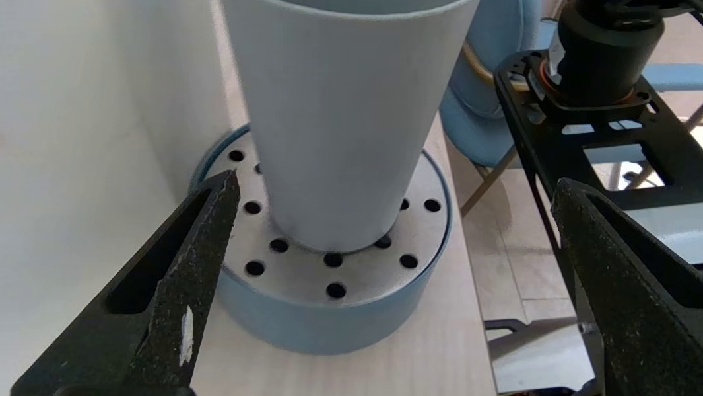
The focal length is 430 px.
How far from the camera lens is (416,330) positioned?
215mm

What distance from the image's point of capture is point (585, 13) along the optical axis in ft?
1.18

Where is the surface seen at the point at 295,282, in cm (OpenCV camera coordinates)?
(-2.3, 3.4, 17.5)

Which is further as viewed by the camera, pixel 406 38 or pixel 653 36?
pixel 653 36

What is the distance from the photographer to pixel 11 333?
0.14 metres

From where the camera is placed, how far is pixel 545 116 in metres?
0.41

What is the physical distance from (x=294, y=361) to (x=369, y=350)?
0.119 ft

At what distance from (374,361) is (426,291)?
0.05 m

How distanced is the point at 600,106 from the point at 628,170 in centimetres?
6.6

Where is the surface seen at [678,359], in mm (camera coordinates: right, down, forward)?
(54, 27, 69)

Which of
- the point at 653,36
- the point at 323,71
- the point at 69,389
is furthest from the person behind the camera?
the point at 653,36

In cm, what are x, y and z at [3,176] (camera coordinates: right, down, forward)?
(-8.4, -0.5, 10.4)

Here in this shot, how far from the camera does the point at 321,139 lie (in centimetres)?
12.7

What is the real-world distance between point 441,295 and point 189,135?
14.7 cm

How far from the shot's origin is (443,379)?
200mm

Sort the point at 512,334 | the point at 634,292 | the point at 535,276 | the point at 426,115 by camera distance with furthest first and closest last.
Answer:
the point at 535,276 → the point at 512,334 → the point at 426,115 → the point at 634,292

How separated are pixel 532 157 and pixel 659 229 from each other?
0.11m

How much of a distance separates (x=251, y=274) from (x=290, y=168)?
2.27 inches

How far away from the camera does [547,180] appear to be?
1.202 feet

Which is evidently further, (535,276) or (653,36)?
(535,276)

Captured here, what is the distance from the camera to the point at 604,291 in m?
0.09

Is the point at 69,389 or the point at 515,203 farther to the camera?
the point at 515,203

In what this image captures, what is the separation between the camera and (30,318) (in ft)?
0.46
